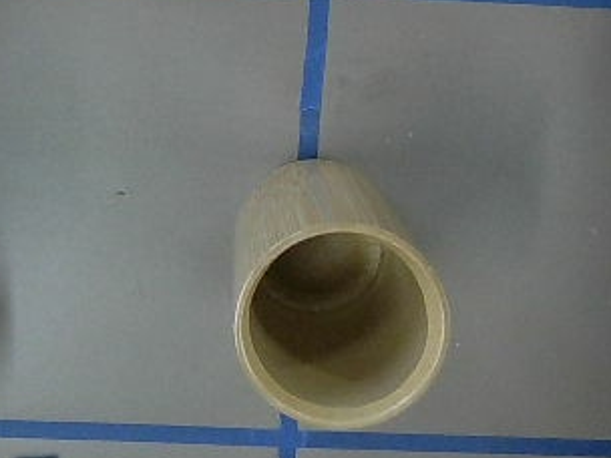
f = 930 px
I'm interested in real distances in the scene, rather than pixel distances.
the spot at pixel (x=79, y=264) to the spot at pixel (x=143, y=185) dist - 5.3 cm
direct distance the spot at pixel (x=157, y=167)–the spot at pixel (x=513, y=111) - 18.0 cm
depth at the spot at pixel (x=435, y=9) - 45.2 cm
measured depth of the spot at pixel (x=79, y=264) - 47.5 cm
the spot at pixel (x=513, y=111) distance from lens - 46.8 cm
